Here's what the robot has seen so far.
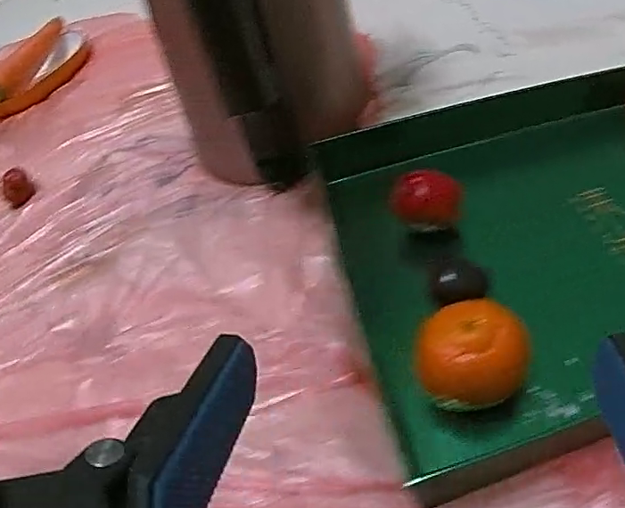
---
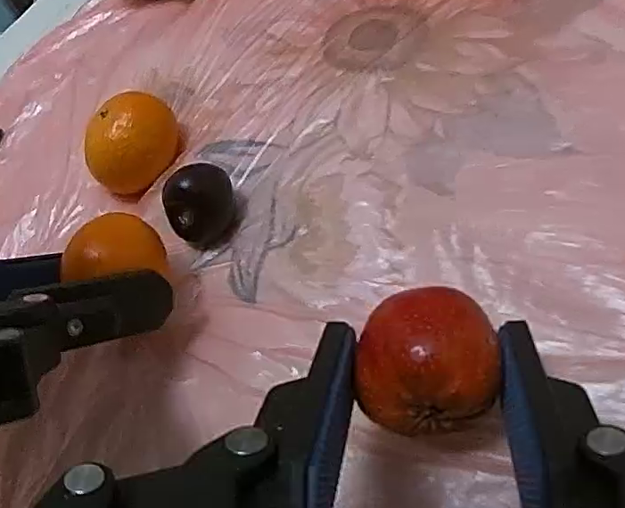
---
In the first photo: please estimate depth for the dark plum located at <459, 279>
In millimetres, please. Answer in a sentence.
The distance from the camera to the dark plum located at <459, 279> is 238 mm.
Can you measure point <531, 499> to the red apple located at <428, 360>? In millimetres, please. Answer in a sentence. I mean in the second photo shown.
Measured in 3D, the distance from point <531, 499> to the red apple located at <428, 360> is 34 mm.
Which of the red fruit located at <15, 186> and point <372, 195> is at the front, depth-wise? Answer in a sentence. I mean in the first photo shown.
Of the red fruit located at <15, 186> and point <372, 195>, nearest the camera position is point <372, 195>.
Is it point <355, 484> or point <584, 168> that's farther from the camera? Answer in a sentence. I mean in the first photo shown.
Of point <355, 484> and point <584, 168>, the more distant from the viewpoint is point <584, 168>.
